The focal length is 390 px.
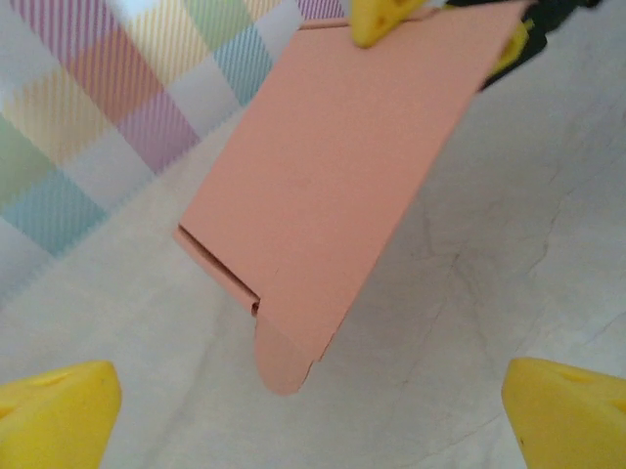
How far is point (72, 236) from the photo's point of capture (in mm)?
523

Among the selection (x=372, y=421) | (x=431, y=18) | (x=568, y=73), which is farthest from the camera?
(x=568, y=73)

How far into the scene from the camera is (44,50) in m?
0.439

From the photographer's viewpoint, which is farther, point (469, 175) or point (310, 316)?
point (469, 175)

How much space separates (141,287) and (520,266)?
1.097 feet

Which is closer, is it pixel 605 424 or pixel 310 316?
pixel 605 424

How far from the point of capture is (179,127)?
566mm

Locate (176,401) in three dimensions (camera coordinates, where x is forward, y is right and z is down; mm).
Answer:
(276, -95, 120)

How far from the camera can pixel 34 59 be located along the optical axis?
1.434 feet

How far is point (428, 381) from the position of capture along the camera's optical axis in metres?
0.219

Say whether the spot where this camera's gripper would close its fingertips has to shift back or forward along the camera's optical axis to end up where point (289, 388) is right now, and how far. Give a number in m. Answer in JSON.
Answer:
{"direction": "forward", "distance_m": 0.052}

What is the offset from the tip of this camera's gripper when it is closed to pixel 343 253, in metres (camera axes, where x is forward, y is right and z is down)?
(0.048, 0.013, -0.029)

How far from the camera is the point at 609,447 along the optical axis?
2.47 inches

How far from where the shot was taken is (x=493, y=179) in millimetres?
301

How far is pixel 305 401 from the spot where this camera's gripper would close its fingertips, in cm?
16.2

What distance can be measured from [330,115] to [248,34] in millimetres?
488

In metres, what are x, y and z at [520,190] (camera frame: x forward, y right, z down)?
(0.284, 0.159, -0.034)

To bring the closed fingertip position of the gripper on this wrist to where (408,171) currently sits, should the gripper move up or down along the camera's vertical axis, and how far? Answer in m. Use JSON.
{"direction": "up", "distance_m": 0.058}

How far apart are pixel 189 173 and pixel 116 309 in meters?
0.206

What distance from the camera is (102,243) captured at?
473mm

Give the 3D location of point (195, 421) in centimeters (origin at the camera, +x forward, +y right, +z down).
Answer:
(25.9, -7.6, 12.7)

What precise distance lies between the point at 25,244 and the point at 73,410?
52.2 centimetres

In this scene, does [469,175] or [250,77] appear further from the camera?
[250,77]

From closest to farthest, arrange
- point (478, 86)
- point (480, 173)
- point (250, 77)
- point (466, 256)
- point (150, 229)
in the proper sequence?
point (478, 86) < point (466, 256) < point (480, 173) < point (150, 229) < point (250, 77)

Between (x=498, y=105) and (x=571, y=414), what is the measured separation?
352 millimetres

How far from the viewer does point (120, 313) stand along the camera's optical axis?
0.369 meters

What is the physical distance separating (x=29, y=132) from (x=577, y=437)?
567 millimetres
